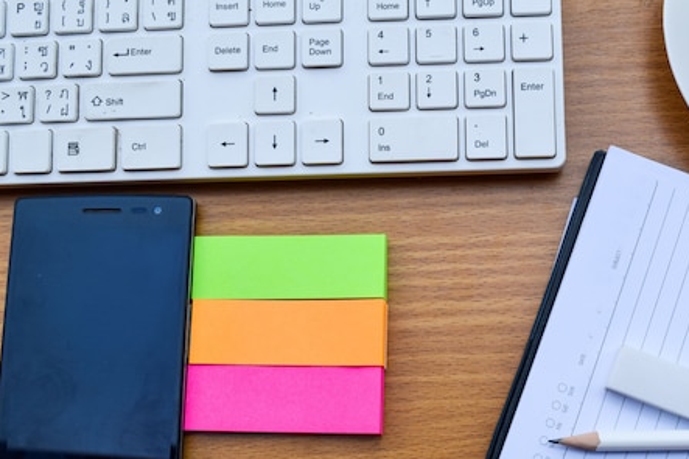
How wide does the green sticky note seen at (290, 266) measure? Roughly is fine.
roughly 1 inch
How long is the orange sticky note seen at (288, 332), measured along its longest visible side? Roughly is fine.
roughly 3 inches
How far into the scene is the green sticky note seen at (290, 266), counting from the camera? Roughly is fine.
roughly 21 inches
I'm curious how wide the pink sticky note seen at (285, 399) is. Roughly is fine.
roughly 1 inch
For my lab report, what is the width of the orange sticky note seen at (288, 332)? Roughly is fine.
roughly 1 inch
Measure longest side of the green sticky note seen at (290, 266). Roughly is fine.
roughly 3 inches
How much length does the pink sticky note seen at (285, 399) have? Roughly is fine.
roughly 3 inches
